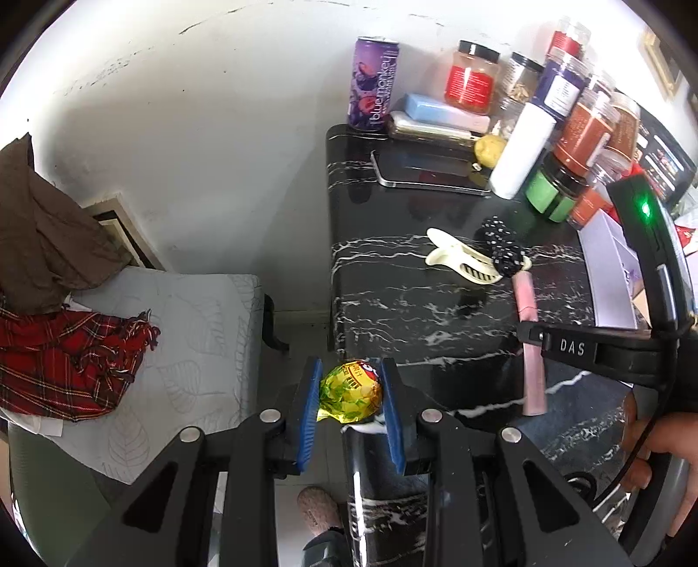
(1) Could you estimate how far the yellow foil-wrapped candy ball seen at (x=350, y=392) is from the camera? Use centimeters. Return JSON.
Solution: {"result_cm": 10}
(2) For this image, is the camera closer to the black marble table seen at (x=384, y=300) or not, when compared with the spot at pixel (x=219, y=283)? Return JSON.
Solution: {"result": true}
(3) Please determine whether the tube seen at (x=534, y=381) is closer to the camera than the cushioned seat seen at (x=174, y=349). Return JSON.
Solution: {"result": true}
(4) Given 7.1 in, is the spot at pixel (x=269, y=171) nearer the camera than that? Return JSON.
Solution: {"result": false}
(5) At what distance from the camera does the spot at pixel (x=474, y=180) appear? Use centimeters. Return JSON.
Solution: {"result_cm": 29}
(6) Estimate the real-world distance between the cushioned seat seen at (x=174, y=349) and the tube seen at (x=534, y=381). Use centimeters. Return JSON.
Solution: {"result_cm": 55}
